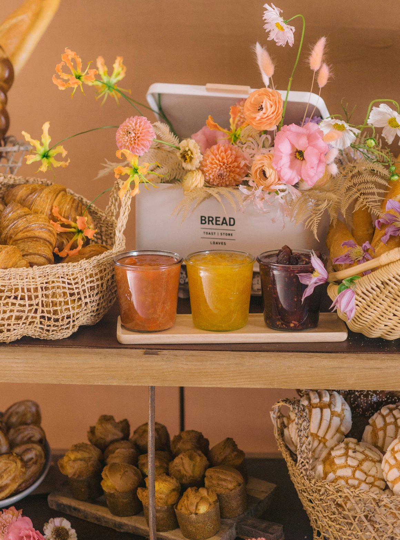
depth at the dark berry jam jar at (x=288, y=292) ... 1003 millimeters.
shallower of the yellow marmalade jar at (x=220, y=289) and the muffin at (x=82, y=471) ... The yellow marmalade jar.
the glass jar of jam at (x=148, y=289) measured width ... 106 millimeters.
